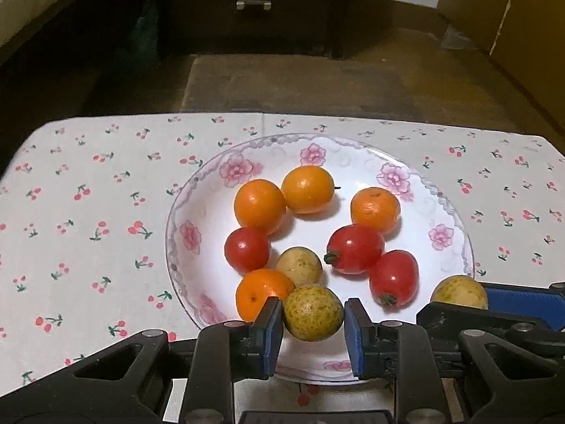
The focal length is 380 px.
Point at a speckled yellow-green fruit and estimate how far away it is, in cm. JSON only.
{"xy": [312, 312], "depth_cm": 14.5}
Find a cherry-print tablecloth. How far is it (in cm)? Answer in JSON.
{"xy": [67, 234], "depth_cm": 22.2}
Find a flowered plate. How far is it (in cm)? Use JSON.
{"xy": [452, 229], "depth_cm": 23.6}
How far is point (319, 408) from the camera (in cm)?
17.9
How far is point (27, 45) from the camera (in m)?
0.30
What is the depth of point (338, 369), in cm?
16.9
